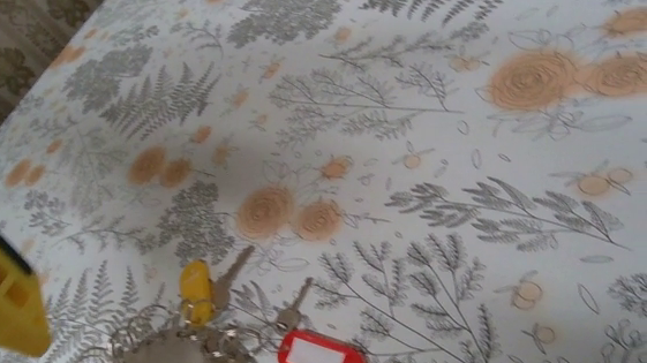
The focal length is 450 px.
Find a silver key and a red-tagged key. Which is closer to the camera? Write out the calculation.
Silver key: pixel (220, 292), depth ≈ 27.9 cm
Red-tagged key: pixel (320, 358), depth ≈ 22.6 cm
Depths: 22.6 < 27.9
Closer to the camera: red-tagged key
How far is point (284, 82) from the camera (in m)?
0.356
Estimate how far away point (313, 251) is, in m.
0.262
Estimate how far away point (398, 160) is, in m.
0.266
